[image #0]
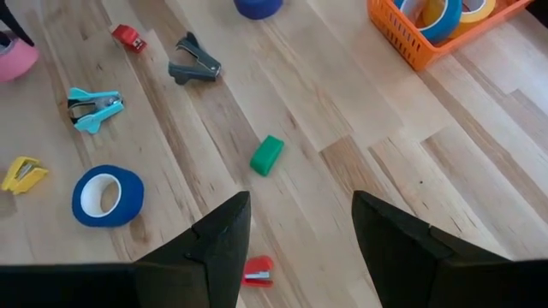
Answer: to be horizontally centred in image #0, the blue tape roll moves right.
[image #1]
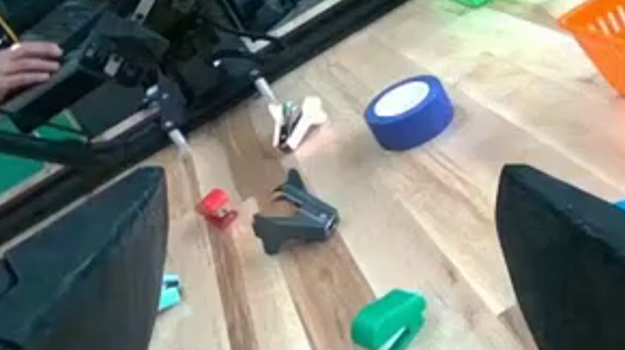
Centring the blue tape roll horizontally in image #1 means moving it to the left.
